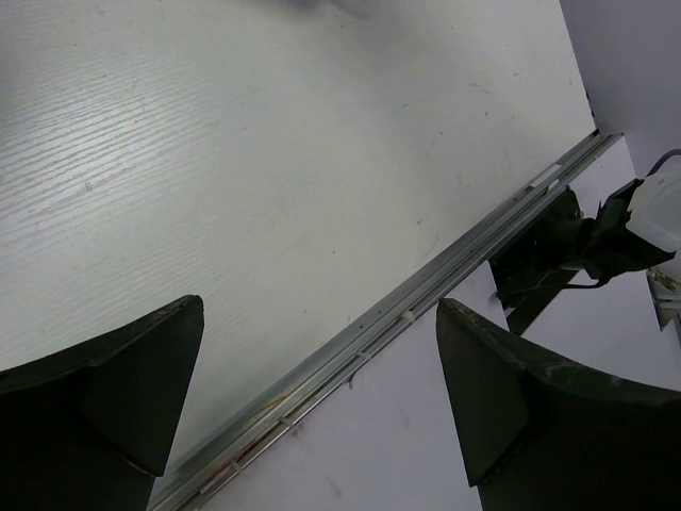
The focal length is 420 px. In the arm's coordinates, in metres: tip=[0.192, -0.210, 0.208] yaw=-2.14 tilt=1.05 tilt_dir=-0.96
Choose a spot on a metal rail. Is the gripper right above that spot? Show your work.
Metal rail: at (426, 297)
Spot straight below the gripper: (184, 293)
Error right in the picture ≈ 0.245 m
Error up in the picture ≈ -0.008 m
Picture right, in the arm's axes = (cos(yaw), sin(yaw)) = (cos(-2.14), sin(-2.14)) = (-0.539, -0.842)
Picture up, in the arm's axes = (-sin(yaw), cos(yaw)) = (0.842, -0.539)
Move = error right · picture right + error up · picture up = 0.245 · (-0.539, -0.842) + (-0.008) · (0.842, -0.539) = (-0.139, -0.202) m
New position = tip + move = (0.192, -0.210) + (-0.139, -0.202) = (0.053, -0.412) m
Length of the move = √((-0.139)² + (-0.202)²) = 0.245 m
Lined up (within 0.02 m)? 0.245 ≥ 0.02, so no
